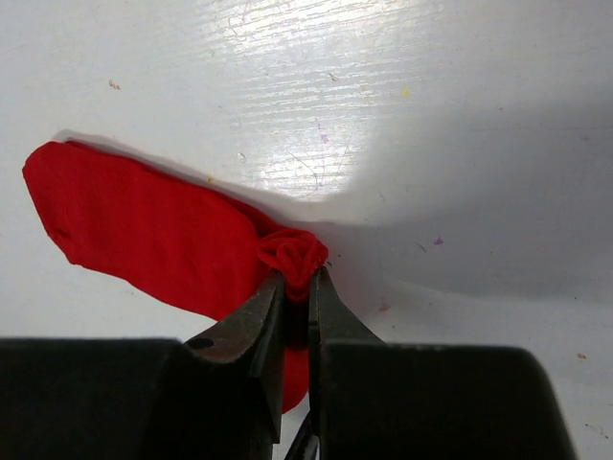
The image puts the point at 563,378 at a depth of 14.3 cm.
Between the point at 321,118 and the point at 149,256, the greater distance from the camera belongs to the point at 149,256.
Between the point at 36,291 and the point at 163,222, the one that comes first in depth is the point at 163,222.
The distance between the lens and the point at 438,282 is 14.4 cm.
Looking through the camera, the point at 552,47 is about 9.5 cm away.
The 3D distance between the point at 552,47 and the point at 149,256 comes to 18.8 cm.
